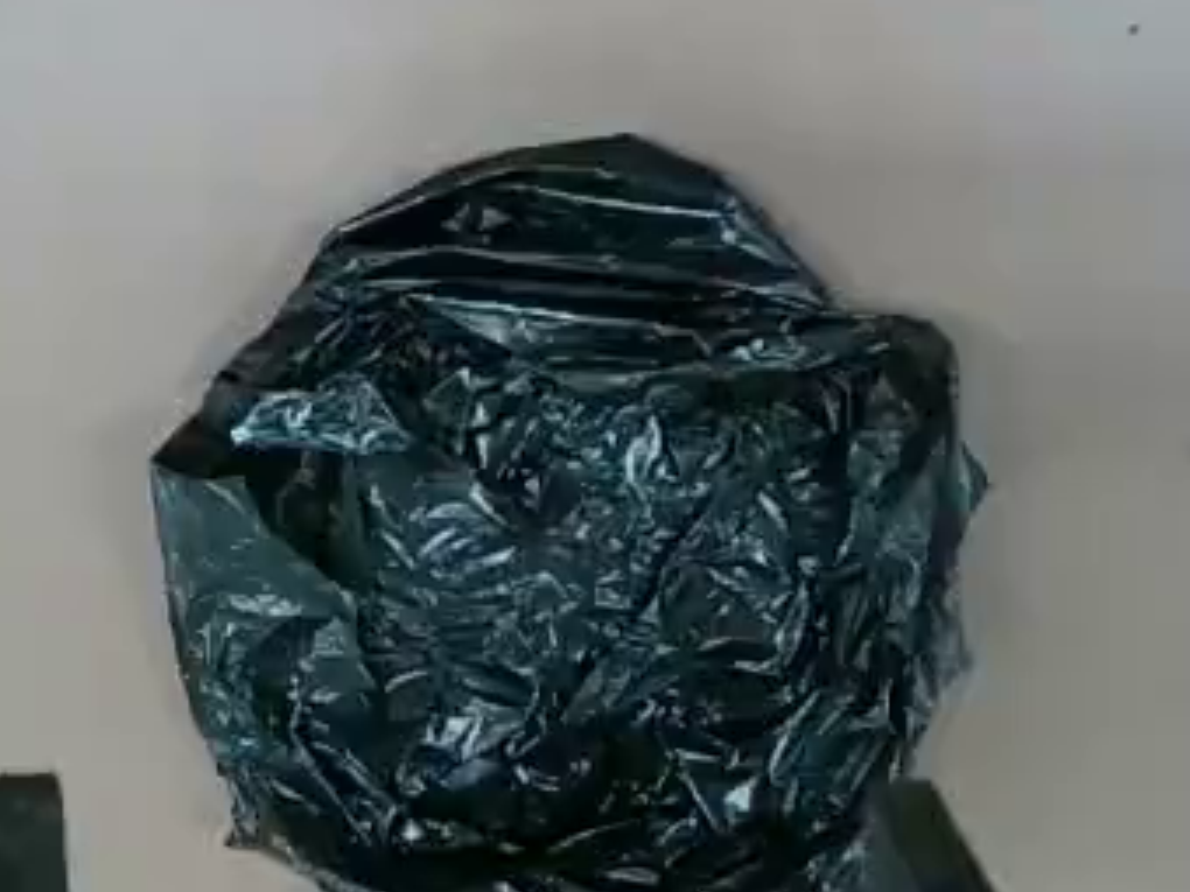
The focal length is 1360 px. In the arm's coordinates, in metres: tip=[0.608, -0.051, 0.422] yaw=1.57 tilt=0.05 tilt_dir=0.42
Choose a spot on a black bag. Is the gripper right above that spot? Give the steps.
Black bag: pixel (558, 526)
Going straight down, the gripper lands at: (521, 326)
Gap right in the picture ≈ 0.014 m
Gap up in the picture ≈ -0.088 m
Picture right, in the arm's axes = (cos(yaw), sin(yaw)) = (cos(1.57), sin(1.57)) = (0.001, 1.000)
Picture up, in the arm's axes = (-sin(yaw), cos(yaw)) = (-1.000, 0.001)
Move = gap right * picture right + gap up * picture up = 0.014 * (0.001, 1.000) + (-0.088) * (-1.000, 0.001) = (0.088, 0.014) m
New position = tip + move = (0.608, -0.051) + (0.088, 0.014) = (0.696, -0.037) m
Distance to move = sqrt(0.088^2 + 0.014^2) = 0.089 m
Lined up (within 0.02 m)? 0.089 >= 0.02, so no
